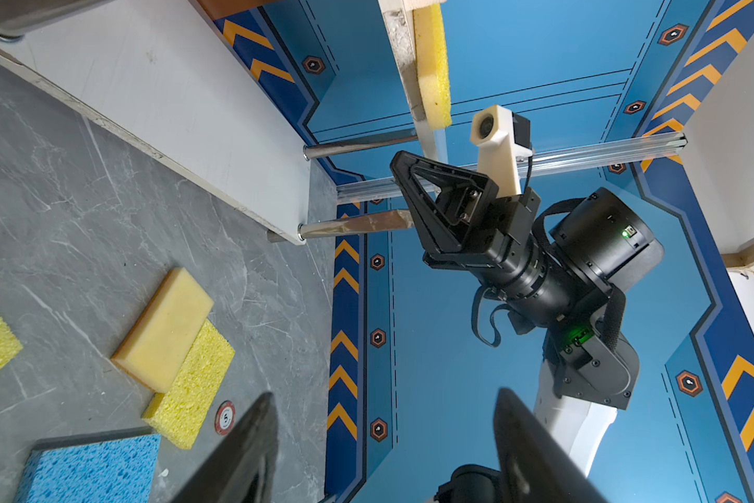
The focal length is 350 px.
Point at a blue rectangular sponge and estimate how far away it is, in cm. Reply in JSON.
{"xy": [85, 486], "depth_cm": 31.3}
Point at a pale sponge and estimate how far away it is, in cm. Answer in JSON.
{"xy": [151, 353], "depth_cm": 38.5}
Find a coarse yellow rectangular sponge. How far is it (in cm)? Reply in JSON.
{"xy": [176, 412], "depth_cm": 41.5}
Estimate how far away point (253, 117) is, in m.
0.549
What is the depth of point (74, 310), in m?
0.334
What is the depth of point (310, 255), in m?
0.831
